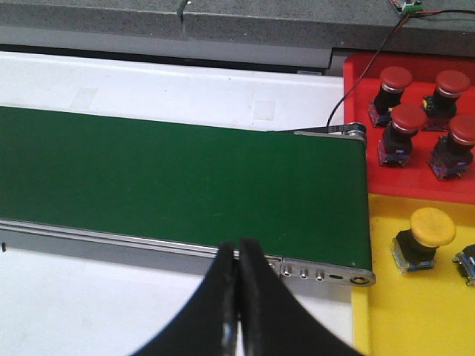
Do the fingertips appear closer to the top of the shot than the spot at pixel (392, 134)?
No.
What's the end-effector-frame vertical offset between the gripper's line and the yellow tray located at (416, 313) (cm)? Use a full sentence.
Viewed through the wrist-mounted camera, the yellow tray located at (416, 313) is displaced vertically from the gripper's boresight by 18.2 cm down.
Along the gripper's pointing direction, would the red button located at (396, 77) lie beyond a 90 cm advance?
no
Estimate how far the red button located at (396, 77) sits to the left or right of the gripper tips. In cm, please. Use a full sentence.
The off-center distance of the red button located at (396, 77) from the gripper centerline is 19.0 cm to the right.
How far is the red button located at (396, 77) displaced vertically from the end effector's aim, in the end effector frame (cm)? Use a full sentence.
To bring the jaws onto the red button located at (396, 77) vertically in the wrist view, the gripper should travel 1.9 cm up.
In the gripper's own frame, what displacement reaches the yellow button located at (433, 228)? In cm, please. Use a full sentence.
Measured from the fingertips in the end effector's frame, the yellow button located at (433, 228) lies 16.9 cm to the right, 9.1 cm down and 18.9 cm forward.
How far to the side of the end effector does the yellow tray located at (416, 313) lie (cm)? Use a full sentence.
Taken left-right from the claw, the yellow tray located at (416, 313) is located 17.0 cm to the right.
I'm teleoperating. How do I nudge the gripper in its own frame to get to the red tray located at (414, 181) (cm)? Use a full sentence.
The TCP reaches the red tray located at (414, 181) after a tool-frame translation of 21.1 cm to the right, 9.8 cm down and 31.4 cm forward.
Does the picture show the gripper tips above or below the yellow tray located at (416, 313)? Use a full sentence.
In the picture, the gripper tips are above the yellow tray located at (416, 313).
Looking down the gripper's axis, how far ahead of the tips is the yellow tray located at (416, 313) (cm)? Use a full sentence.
Only counting the approach direction, the yellow tray located at (416, 313) is forward of the fingertip plane by 18.6 cm.
